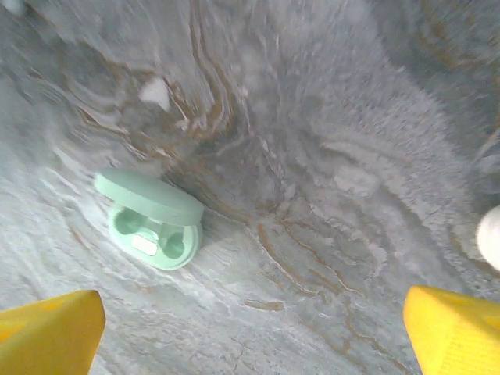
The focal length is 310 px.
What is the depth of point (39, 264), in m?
0.219
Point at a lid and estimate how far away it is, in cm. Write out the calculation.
Location: (153, 198)
Opposite edges: (97, 174), (200, 218)
Apparent size = √((200 - 97)² + (218 - 174)²) = 112 px
Physical size ≈ 5.5 cm
Depth = focal length · physical size / apparent size = 310 · 5.5 / 112 = 15.2 cm
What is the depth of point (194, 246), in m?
0.176
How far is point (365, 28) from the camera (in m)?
0.167
